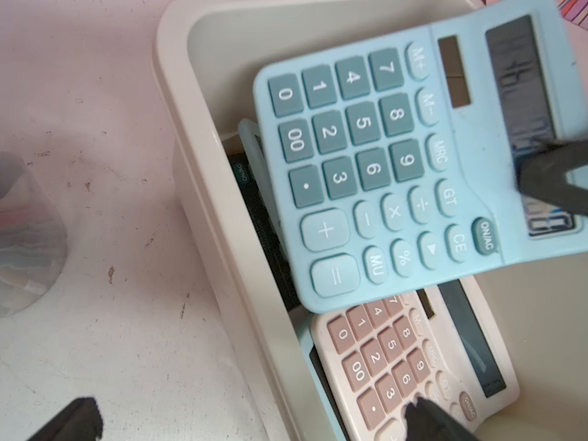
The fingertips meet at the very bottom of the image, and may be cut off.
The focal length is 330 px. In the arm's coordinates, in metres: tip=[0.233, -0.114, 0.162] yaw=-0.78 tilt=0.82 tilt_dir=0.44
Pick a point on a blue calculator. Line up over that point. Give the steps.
Blue calculator: pixel (413, 146)
Spot straight below the gripper: (172, 371)
Error right in the image ≈ 0.093 m
Error up in the image ≈ 0.107 m
Image right, in the arm's axes = (cos(yaw), sin(yaw)) = (cos(-0.78), sin(-0.78)) = (0.711, -0.703)
Image up, in the arm's axes = (-sin(yaw), cos(yaw)) = (0.703, 0.711)
Move = error right × image right + error up × image up = 0.093 × (0.711, -0.703) + 0.107 × (0.703, 0.711) = (0.141, 0.011) m
Goal = tip + move = (0.233, -0.114) + (0.141, 0.011) = (0.374, -0.103) m
Length of the move = √(0.141² + 0.011²) = 0.141 m
Lined up before the move (within 0.02 m)? 0.141 ≥ 0.02, so no
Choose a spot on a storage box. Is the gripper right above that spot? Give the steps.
Storage box: pixel (171, 69)
Spot straight below the gripper: (172, 371)
Error right in the image ≈ -0.028 m
Error up in the image ≈ 0.111 m
Image right, in the arm's axes = (cos(yaw), sin(yaw)) = (cos(-0.78), sin(-0.78)) = (0.711, -0.703)
Image up, in the arm's axes = (-sin(yaw), cos(yaw)) = (0.703, 0.711)
Move = error right × image right + error up × image up = -0.028 × (0.711, -0.703) + 0.111 × (0.703, 0.711) = (0.058, 0.099) m
Goal = tip + move = (0.233, -0.114) + (0.058, 0.099) = (0.291, -0.015) m
Length of the move = √(0.058² + 0.099²) = 0.115 m
Lined up (within 0.02 m)? 0.115 ≥ 0.02, so no
